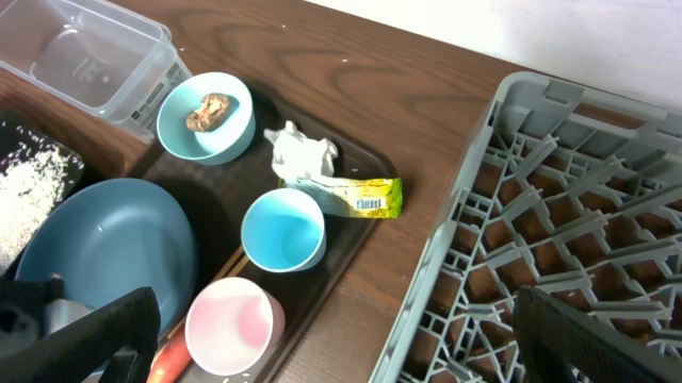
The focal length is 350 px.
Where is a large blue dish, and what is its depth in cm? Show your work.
Pixel: (112, 240)
Opposite edges: (49, 217), (196, 275)
Span in pixels = √((196 - 49)² + (275 - 217)²) = 158 px
Actual span ≈ 18.6 cm
Depth = focal length × actual span / span in pixels = 350 × 18.6 / 158 = 41.2 cm
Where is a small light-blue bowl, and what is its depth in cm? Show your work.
Pixel: (211, 148)
Opposite edges: (158, 118), (254, 118)
Span in pixels = 254 - 158 = 96 px
Actual span ≈ 12.2 cm
Depth = focal length × actual span / span in pixels = 350 × 12.2 / 96 = 44.5 cm
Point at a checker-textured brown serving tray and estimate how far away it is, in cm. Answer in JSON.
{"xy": [216, 190], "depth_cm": 42.9}
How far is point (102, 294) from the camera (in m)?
0.40
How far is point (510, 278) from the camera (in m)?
0.35
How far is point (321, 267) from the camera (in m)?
0.38
